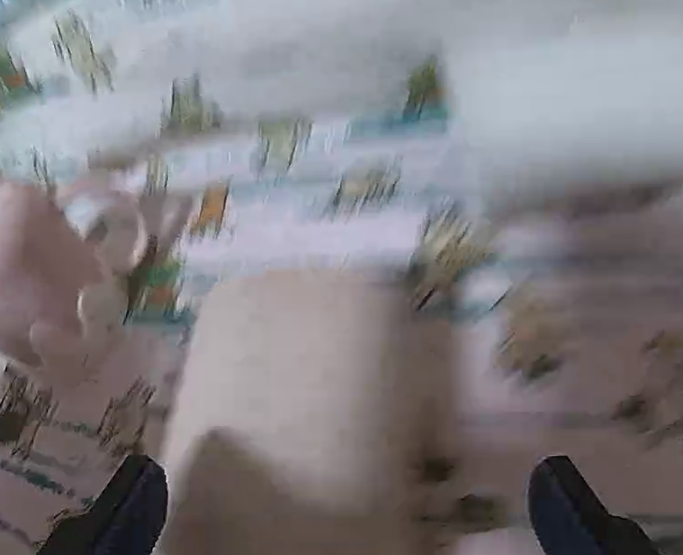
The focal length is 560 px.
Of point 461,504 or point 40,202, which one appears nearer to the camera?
point 461,504

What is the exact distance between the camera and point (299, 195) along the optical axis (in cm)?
28.6

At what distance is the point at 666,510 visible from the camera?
135mm

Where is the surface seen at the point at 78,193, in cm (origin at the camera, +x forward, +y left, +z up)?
(34.0, 17.6, 5.8)

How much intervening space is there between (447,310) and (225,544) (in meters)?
0.127

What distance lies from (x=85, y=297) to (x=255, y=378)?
161mm

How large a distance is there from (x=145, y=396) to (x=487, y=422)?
0.510ft

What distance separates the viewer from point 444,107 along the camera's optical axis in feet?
0.911

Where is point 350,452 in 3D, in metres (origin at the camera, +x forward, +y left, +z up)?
(0.129, -0.002, -0.042)

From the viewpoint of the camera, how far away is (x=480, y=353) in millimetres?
196

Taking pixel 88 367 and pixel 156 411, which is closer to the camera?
pixel 156 411

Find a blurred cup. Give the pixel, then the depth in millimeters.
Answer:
(296,454), 128 millimeters

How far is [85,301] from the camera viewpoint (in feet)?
0.850

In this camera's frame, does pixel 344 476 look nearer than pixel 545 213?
Yes

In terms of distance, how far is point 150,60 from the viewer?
269 mm

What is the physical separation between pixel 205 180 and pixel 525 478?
0.248m

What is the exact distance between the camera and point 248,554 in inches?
4.64

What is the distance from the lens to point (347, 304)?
14.9 cm
